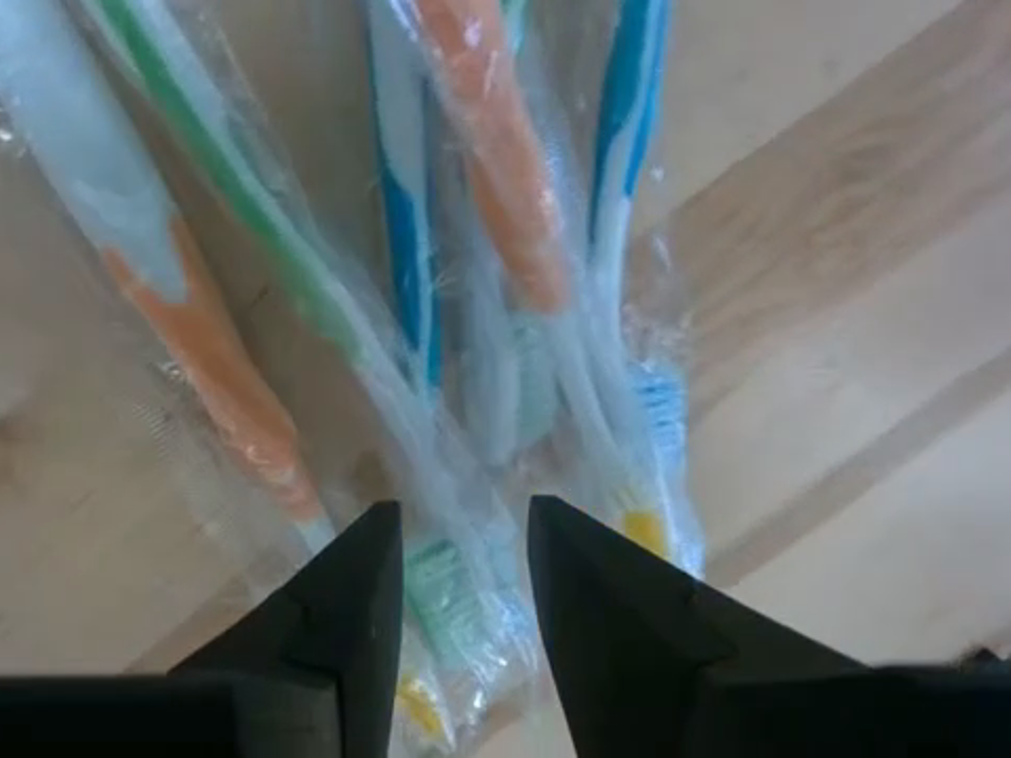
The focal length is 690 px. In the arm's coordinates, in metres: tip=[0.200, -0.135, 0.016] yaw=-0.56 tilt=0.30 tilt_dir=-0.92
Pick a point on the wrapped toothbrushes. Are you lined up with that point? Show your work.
Wrapped toothbrushes: pixel (426, 316)
Spot straight below the gripper: (431, 443)
Error right in the image ≈ -0.002 m
Error up in the image ≈ 0.026 m
Image right, in the arm's axes = (cos(yaw), sin(yaw)) = (cos(-0.56), sin(-0.56)) = (0.847, -0.531)
Image up, in the arm's axes = (-sin(yaw), cos(yaw)) = (0.531, 0.847)
Move = error right * image right + error up * image up = -0.002 * (0.847, -0.531) + 0.026 * (0.531, 0.847) = (0.012, 0.023) m
New position = tip + move = (0.200, -0.135) + (0.012, 0.023) = (0.212, -0.112) m
Length of the move = sqrt(0.012^2 + 0.023^2) = 0.026 m
Lined up (within 0.02 m)? 0.026 >= 0.02, so no
